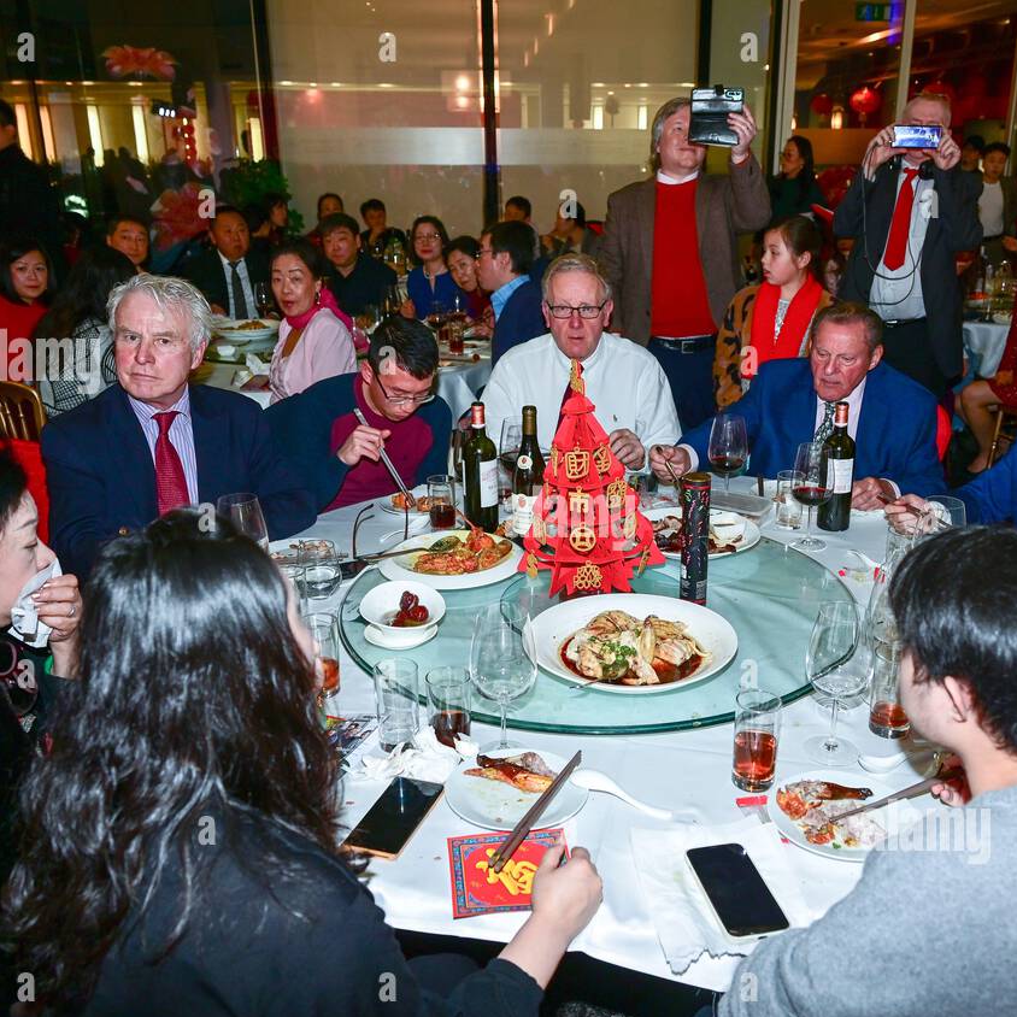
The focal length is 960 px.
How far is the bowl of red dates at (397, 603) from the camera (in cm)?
216.6
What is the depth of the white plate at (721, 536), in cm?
264.6
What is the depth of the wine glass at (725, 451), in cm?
280.9
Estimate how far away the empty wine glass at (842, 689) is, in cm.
188.1
